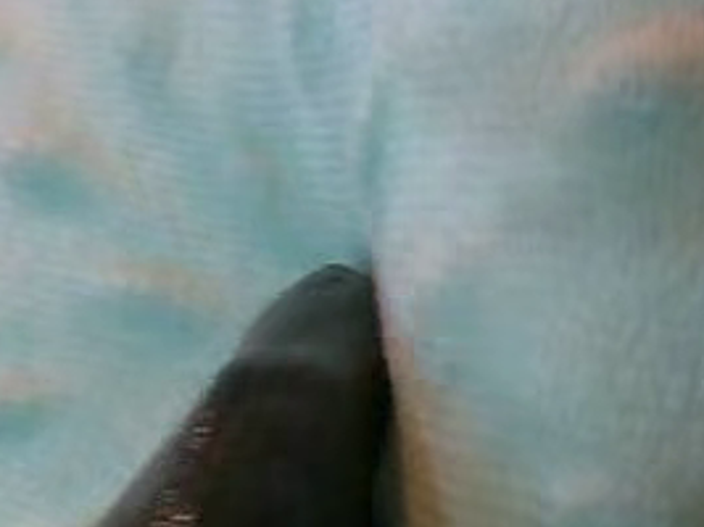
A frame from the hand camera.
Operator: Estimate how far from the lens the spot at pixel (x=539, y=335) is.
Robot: 0.071 m
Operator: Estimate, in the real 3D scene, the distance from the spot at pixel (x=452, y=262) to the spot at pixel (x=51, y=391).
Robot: 0.054 m
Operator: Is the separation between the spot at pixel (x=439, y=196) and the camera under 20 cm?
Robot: yes
